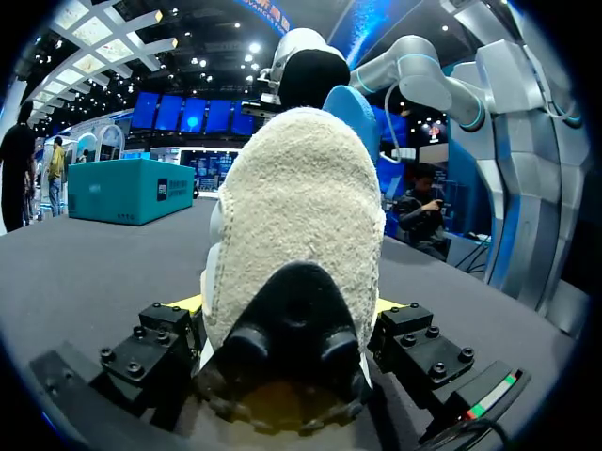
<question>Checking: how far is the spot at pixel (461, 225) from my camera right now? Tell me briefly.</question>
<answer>Around 1.53 m.</answer>
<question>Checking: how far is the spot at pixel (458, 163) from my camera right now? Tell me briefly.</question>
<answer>Around 1.59 m.</answer>
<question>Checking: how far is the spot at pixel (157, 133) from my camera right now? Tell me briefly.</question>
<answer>Around 4.40 m.</answer>
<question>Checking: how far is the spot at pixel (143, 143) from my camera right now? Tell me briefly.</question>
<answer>Around 4.35 m.</answer>
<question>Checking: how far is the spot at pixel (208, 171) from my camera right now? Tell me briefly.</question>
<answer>Around 5.07 m.</answer>
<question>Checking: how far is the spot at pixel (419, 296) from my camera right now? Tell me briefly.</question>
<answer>Around 0.18 m.</answer>
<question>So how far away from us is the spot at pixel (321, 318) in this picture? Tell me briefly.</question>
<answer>Roughly 0.05 m from the viewpoint.</answer>
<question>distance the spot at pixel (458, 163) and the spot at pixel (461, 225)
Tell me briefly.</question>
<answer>Roughly 0.69 m in a straight line.</answer>
